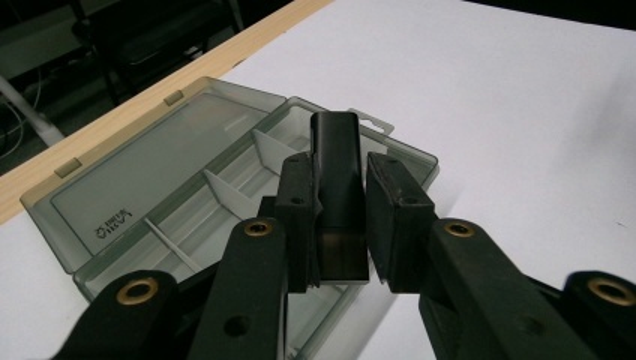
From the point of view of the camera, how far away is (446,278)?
6.5cm

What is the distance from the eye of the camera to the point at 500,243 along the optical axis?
21.6cm

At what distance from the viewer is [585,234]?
0.704ft

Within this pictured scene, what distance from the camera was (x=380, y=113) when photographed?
0.31m

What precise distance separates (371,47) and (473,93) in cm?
13.2

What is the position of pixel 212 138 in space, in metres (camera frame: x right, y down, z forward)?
(-0.096, -0.038, 0.296)

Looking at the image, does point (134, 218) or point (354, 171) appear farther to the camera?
point (134, 218)

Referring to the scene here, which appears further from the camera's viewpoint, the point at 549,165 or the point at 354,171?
the point at 549,165

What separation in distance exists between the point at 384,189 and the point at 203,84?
312mm

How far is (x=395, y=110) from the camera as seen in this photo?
30.8 cm

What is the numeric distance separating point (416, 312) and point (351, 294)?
0.05 meters

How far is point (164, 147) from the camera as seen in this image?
0.30 meters

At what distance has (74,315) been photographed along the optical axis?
0.21 m

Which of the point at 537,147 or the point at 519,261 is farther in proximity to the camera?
the point at 537,147

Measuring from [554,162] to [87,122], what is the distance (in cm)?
175.1

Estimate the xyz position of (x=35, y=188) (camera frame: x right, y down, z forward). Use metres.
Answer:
(-0.233, 0.007, 0.266)

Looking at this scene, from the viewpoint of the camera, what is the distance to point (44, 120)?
1.34m
